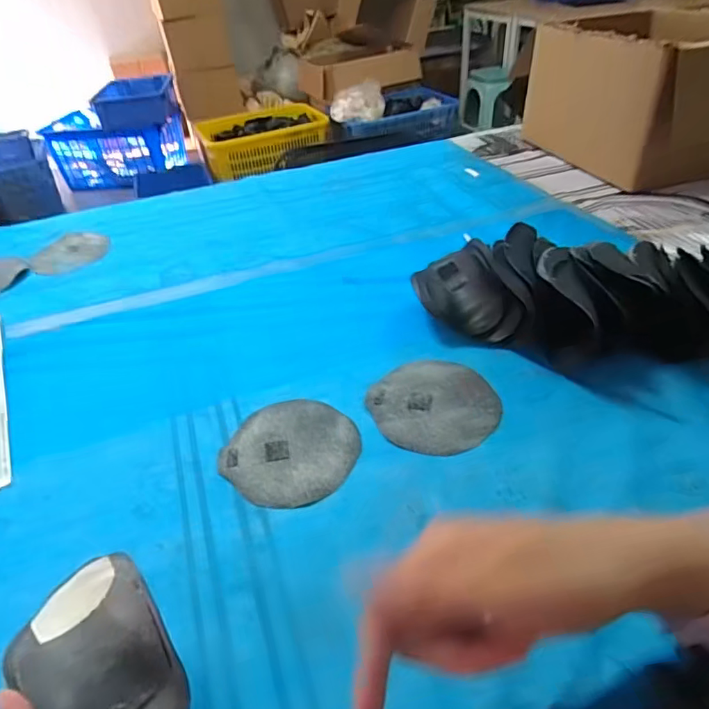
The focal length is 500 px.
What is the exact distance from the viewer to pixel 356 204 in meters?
1.085

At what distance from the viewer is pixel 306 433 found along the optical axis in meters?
0.587

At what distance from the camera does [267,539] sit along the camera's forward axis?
49.0 cm

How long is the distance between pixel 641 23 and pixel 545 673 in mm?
1325

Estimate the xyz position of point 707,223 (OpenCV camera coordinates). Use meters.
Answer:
(0.600, -0.223, 0.856)

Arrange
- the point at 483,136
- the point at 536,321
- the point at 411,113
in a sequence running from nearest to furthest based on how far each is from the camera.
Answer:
the point at 536,321 → the point at 483,136 → the point at 411,113

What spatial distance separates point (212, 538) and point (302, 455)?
4.95 inches

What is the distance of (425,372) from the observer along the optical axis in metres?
0.640

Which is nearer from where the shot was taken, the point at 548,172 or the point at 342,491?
the point at 342,491

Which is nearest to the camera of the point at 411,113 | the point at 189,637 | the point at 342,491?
the point at 189,637

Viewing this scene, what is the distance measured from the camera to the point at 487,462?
536mm

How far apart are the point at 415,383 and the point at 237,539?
27.7cm

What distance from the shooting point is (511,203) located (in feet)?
3.150

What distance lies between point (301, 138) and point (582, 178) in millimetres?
2010

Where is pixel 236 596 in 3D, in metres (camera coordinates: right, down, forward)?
(-0.106, 0.218, 0.453)

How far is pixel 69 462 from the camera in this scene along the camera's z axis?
0.577 metres

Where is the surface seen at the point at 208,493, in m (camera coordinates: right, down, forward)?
(-0.156, 0.148, 0.535)

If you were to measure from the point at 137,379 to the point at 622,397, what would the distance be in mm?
621

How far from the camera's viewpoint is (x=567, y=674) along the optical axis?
1.240ft

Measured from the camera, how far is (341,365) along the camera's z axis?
67.0cm

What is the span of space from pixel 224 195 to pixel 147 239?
22.1 centimetres

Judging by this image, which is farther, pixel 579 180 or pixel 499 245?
pixel 579 180

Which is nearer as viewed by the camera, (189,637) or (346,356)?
(189,637)
